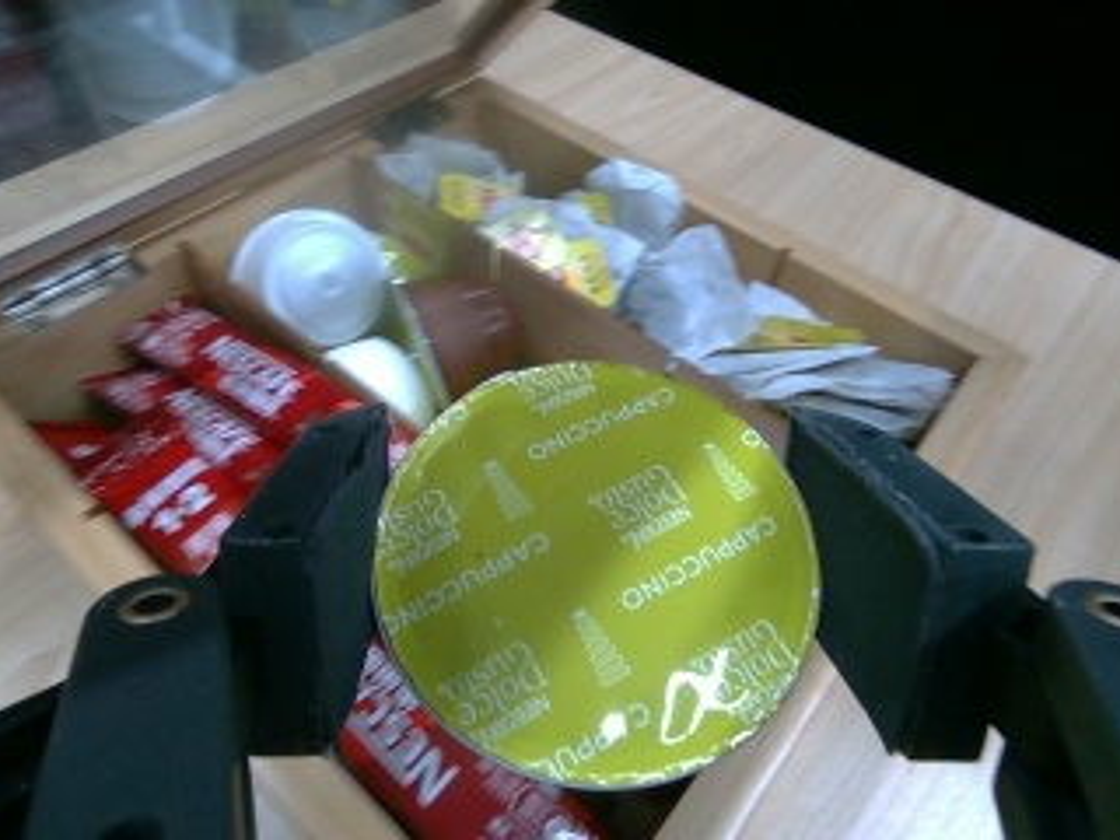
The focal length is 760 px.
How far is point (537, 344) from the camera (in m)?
0.255
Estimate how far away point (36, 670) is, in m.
0.225
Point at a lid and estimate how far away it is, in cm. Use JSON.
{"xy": [596, 575], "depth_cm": 7.8}
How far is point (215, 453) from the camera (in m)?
0.197
